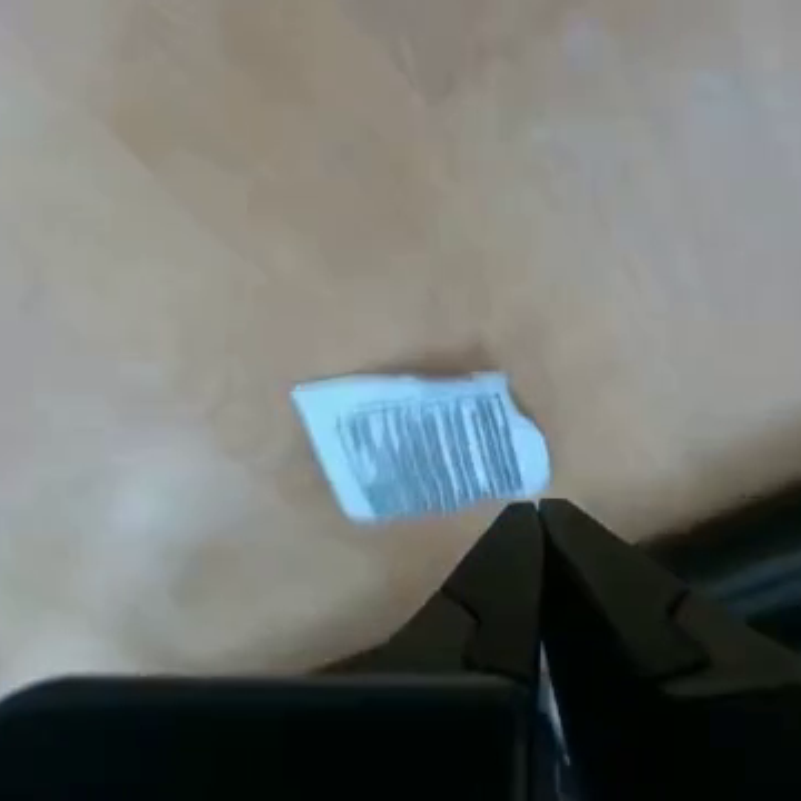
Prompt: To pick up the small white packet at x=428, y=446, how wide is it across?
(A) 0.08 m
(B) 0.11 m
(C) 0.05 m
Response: C

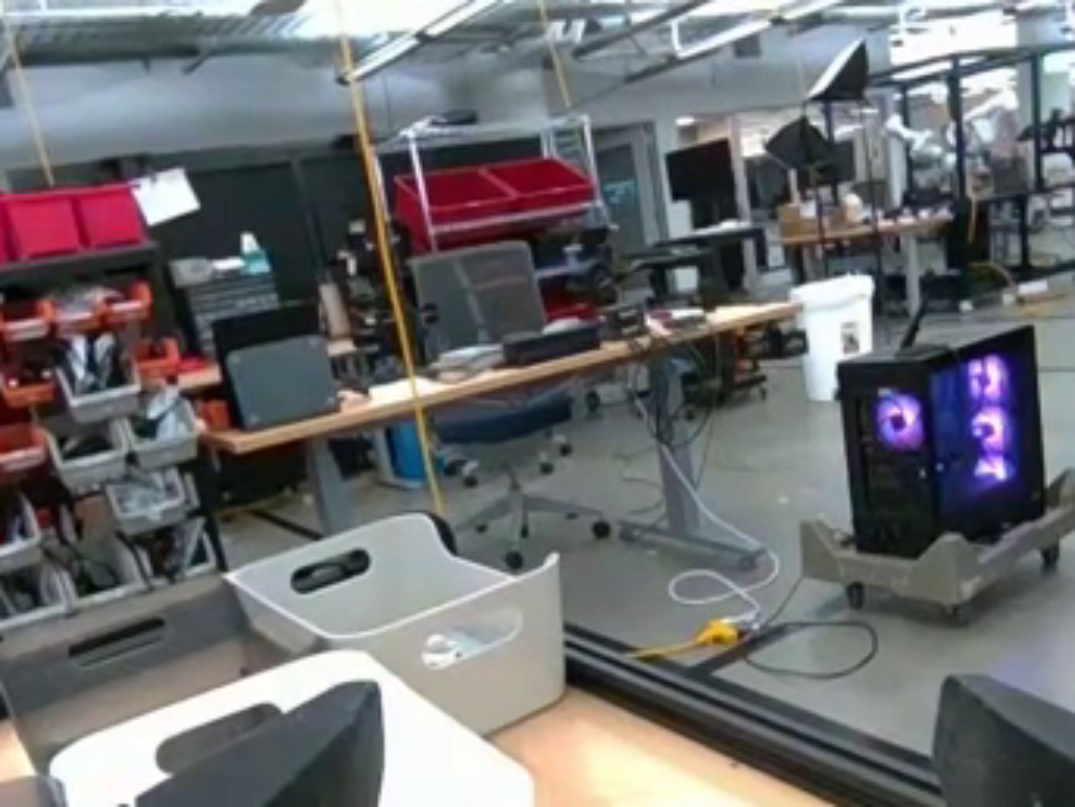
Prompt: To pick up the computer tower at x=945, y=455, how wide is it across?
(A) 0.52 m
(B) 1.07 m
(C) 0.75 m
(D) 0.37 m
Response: A

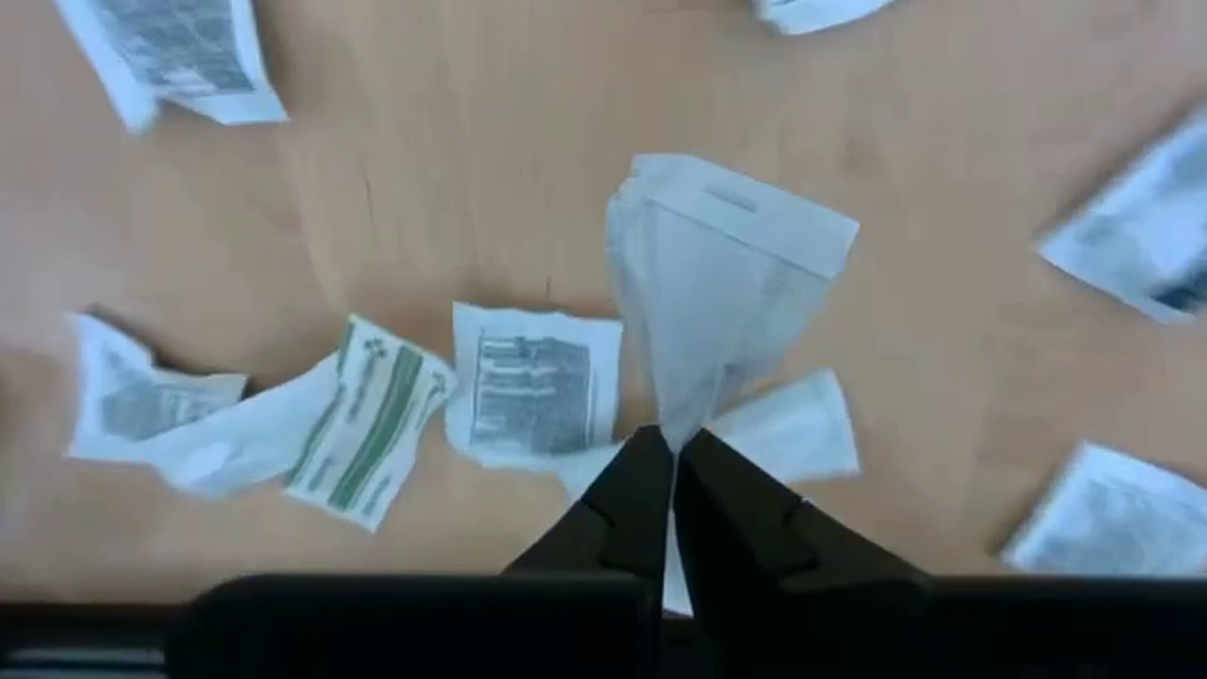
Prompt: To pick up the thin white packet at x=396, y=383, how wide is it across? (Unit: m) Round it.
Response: 0.03 m

